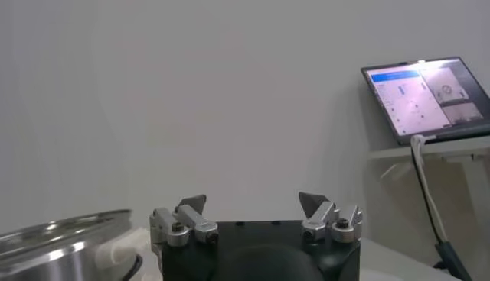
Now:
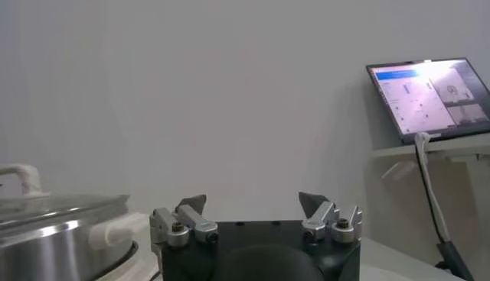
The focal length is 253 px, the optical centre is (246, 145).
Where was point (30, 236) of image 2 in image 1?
[39, 261]
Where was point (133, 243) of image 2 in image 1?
[137, 256]
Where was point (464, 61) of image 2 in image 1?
[458, 60]
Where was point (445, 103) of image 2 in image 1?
[440, 103]
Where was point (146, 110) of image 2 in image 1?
[145, 120]
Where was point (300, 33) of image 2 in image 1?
[295, 38]
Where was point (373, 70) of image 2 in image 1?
[368, 72]
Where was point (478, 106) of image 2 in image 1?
[472, 105]
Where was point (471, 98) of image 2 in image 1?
[465, 97]
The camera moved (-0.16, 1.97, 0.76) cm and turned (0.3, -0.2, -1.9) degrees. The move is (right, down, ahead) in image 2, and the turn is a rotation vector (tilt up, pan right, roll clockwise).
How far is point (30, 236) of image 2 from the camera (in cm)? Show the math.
Match in image 1: (39, 261)
Lens distortion: small
Without the rotation = (39, 261) rotated by (-0.3, 0.2, 1.9) degrees = (36, 255)
Shift in y = 255 - 236 = 19 px
Pixels from centre = 255 - 145 = 110 px
Depth = (focal length * move down - pixels from centre * move ahead) / shift = (253 * 1.97 - 110 * 0.76) / 19 = (498.41 - 83.6) / 19 = 414.81 / 19 = 21.8 cm
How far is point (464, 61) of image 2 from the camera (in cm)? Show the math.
Match in image 1: (458, 60)
Lens distortion: small
Without the rotation = (458, 60) rotated by (-0.3, 0.2, 1.9) degrees = (462, 68)
Shift in y = 68 - 61 = 7 px, too small to triangulate
Depth ~ 75.1 cm
